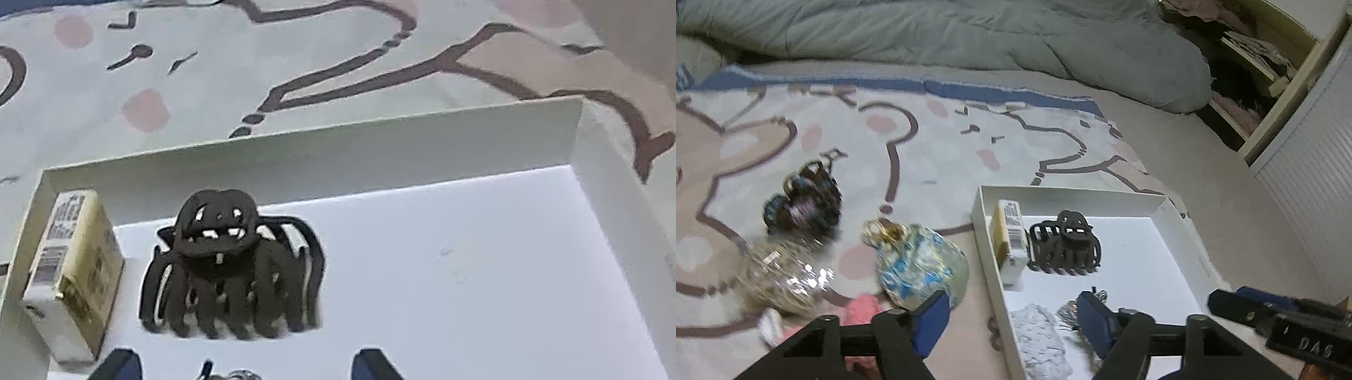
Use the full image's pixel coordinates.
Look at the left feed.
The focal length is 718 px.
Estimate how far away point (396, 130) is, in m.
0.39
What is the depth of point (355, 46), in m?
0.51
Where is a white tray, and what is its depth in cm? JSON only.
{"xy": [658, 261], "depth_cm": 30.4}
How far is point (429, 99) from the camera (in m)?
0.46
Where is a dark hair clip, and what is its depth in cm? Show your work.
Pixel: (233, 277)
Opposite edges: (151, 260), (324, 268)
Apparent size = sqrt((324 - 151)**2 + (268 - 260)**2) = 173 px
Real size ~ 8.7 cm
Depth = focal length * real size / apparent size = 718 * 8.7 / 173 = 36.1 cm
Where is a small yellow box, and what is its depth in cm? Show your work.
Pixel: (76, 277)
Opposite edges: (51, 358), (96, 191)
Apparent size = sqrt((96 - 51)**2 + (358 - 191)**2) = 173 px
Real size ~ 8.8 cm
Depth = focal length * real size / apparent size = 718 * 8.8 / 173 = 36.5 cm
